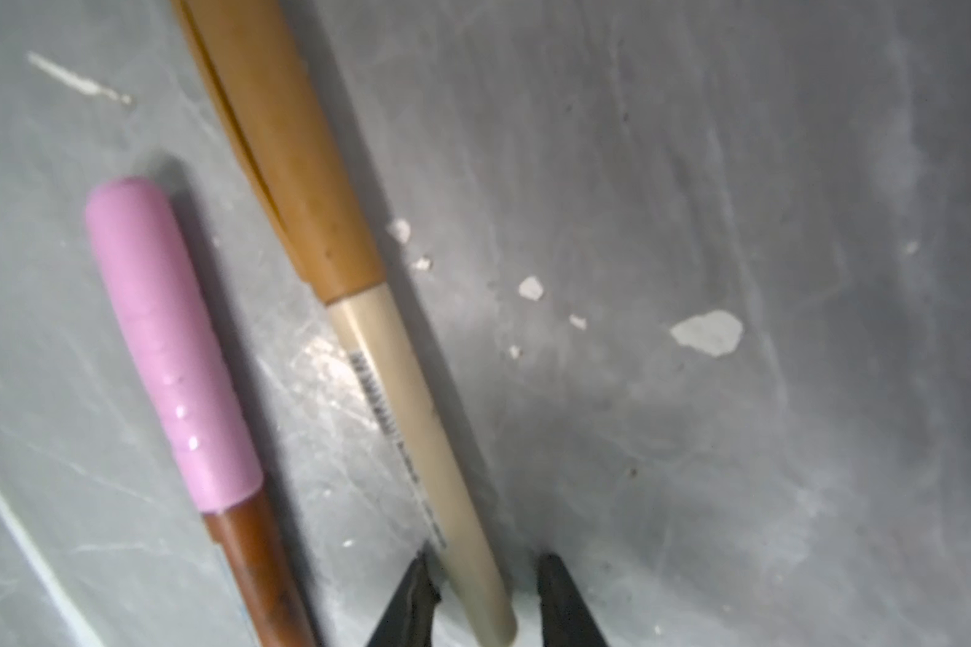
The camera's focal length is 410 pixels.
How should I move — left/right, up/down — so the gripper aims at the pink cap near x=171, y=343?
left by 55mm, up by 54mm
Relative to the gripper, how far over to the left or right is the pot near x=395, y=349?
This image doesn't seem to have a pot in it.
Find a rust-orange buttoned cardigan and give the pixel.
I don't see the rust-orange buttoned cardigan anywhere in the frame.
